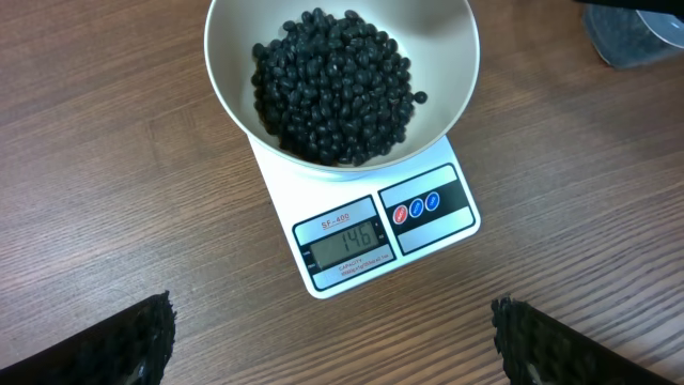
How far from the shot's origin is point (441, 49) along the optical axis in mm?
247

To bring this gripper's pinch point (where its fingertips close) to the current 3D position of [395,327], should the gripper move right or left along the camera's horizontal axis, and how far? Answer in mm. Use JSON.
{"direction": "right", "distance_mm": 44}

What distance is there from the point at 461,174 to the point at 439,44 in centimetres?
10.3

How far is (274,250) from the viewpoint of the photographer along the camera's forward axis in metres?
0.285

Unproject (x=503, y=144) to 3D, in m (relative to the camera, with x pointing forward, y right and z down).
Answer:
(0.316, 0.147, -0.044)

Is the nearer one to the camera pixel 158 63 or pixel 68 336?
pixel 68 336

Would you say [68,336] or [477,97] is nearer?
[68,336]

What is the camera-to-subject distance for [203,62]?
311mm

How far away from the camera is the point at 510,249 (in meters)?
0.299

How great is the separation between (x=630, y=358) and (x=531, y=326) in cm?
30.4

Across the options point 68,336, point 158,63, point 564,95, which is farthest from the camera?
point 564,95

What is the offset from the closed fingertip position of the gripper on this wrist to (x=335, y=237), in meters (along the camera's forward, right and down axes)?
(0.177, -0.005, 0.001)

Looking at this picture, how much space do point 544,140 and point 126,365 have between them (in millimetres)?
349

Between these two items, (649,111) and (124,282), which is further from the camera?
(649,111)

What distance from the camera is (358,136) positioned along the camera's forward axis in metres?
0.251

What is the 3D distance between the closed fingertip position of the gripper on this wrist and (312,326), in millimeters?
197

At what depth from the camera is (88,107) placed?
0.296m

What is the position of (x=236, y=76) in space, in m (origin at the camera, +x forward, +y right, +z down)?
(0.239, -0.073, -0.081)

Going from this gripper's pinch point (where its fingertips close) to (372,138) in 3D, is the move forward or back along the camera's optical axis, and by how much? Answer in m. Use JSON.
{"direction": "forward", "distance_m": 0.158}

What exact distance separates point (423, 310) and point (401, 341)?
0.101 feet

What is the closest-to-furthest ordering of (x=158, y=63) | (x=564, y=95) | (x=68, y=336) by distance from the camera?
(x=68, y=336) < (x=158, y=63) < (x=564, y=95)

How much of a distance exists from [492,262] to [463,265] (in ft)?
0.085

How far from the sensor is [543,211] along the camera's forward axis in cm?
30.8

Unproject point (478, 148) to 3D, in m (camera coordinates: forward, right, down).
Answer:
(0.314, 0.122, -0.041)

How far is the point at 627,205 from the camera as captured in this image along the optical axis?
1.030 ft

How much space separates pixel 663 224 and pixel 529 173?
0.431ft

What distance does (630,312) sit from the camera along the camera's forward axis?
0.973ft
